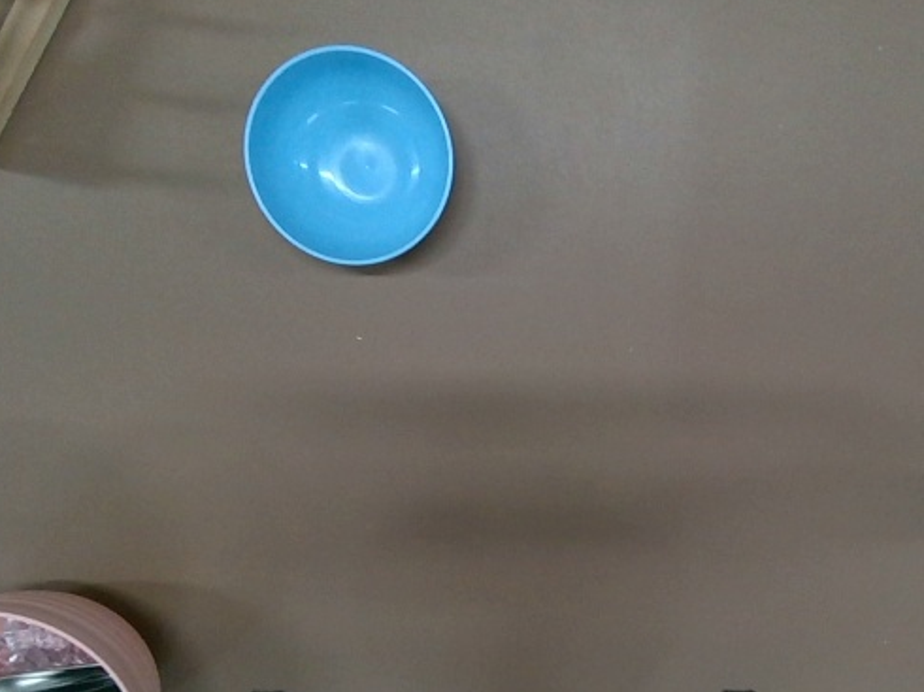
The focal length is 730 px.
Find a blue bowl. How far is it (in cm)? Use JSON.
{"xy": [347, 138], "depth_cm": 50.0}
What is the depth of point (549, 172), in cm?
52.3
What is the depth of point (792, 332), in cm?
55.9
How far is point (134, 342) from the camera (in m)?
0.548
